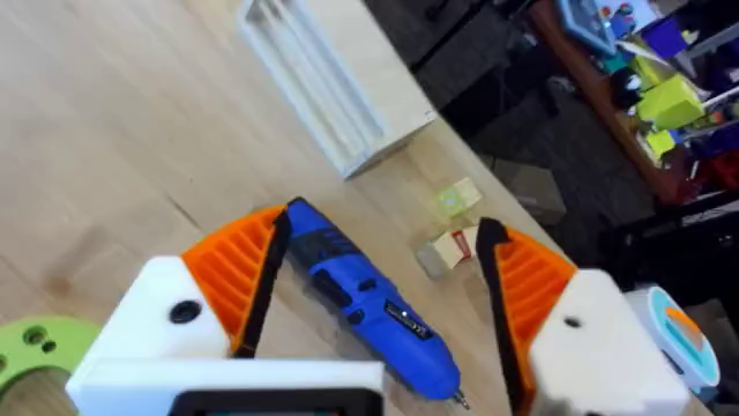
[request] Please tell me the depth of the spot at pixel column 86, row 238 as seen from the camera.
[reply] 0.268m.
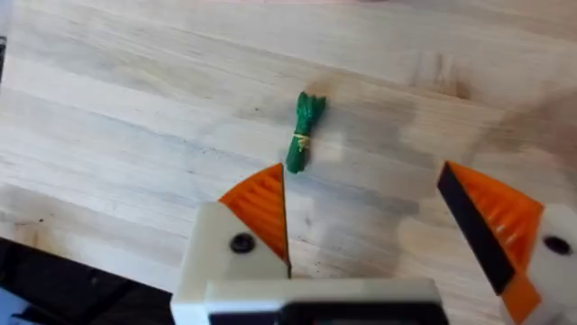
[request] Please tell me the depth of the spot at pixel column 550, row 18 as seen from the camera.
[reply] 0.382m.
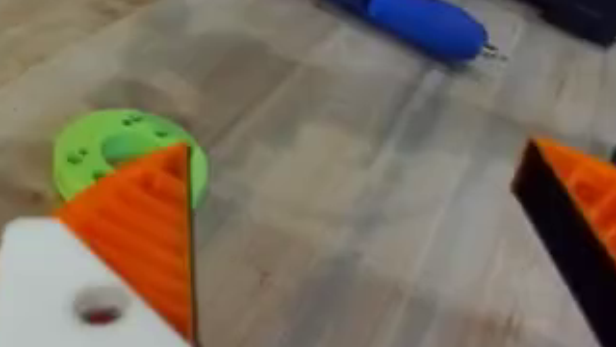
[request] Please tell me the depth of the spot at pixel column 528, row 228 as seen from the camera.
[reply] 0.486m.
